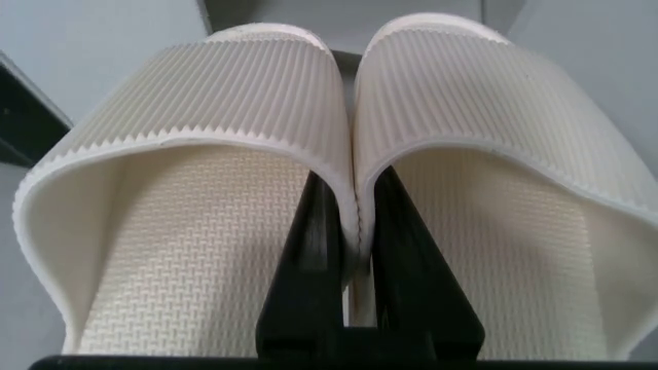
- please estimate depth for pixel (120, 66)
Give it in cm. Leave out the unit.
= 32
- Please compute the straight-line distance between pixel (120, 66) and pixel (74, 60). Give it in cm. Leave out the unit.
= 4
- Estimate depth: pixel (105, 61). Give it in cm. Leave out the unit.
= 31
- Would you say pixel (74, 60) sits under 62 centimetres away from the camera?
= Yep.
